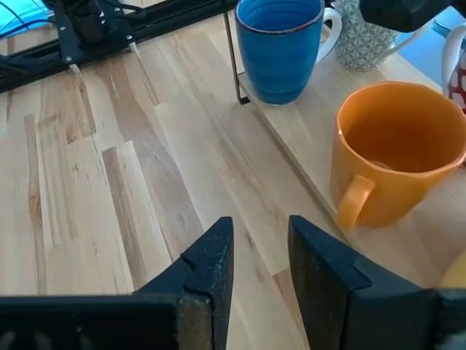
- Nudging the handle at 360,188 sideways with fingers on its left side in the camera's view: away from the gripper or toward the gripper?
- away from the gripper
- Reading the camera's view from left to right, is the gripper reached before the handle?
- yes
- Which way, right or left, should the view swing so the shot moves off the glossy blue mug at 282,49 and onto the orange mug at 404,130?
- right
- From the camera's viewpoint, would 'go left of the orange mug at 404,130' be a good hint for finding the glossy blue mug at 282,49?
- yes
